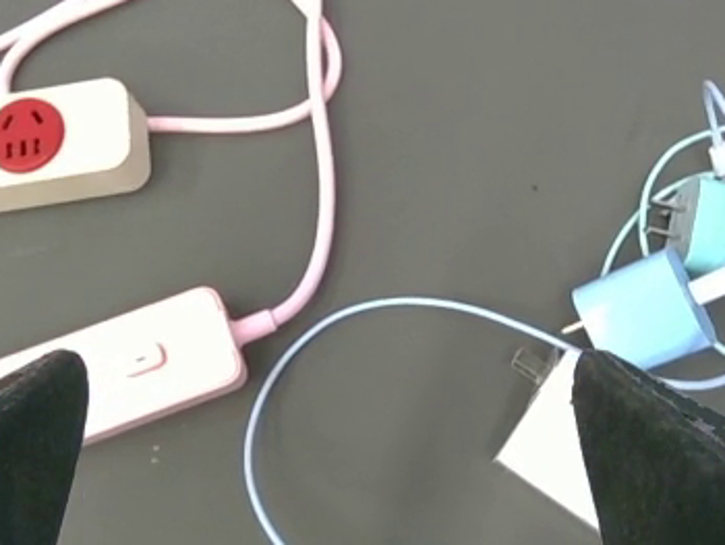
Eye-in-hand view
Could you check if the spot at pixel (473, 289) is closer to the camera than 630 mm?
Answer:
yes
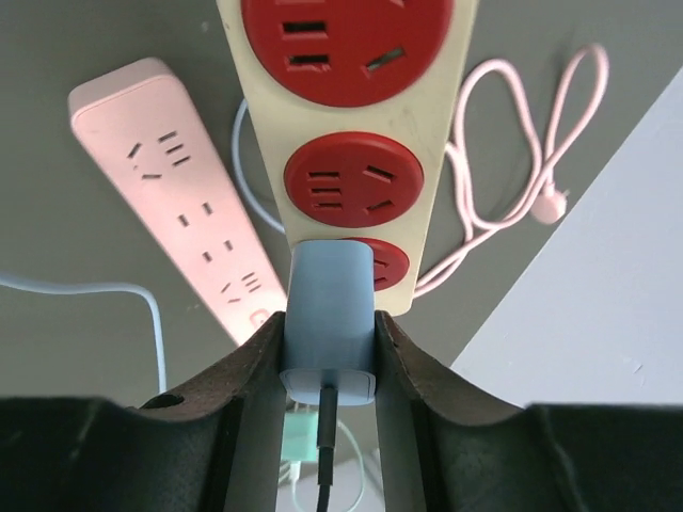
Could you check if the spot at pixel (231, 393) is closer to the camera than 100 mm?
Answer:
yes
